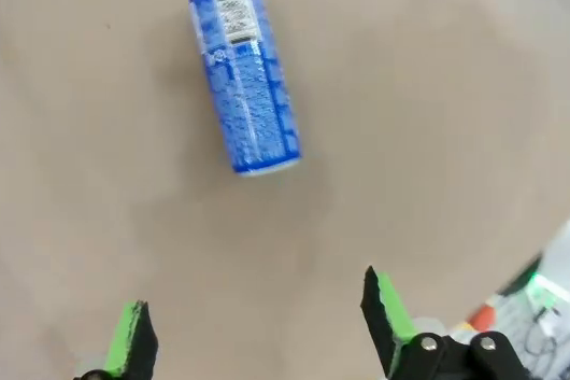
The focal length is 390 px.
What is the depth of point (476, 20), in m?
0.31
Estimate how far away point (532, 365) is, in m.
0.55
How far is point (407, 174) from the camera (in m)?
0.33
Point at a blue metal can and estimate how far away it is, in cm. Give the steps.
Pixel: (231, 24)
Edge pixels: (210, 85), (279, 66)
Apparent size = √((279 − 210)² + (85 − 66)²) = 72 px
Physical size ≈ 4.9 cm
Depth = focal length × physical size / apparent size = 390 × 4.9 / 72 = 26.5 cm
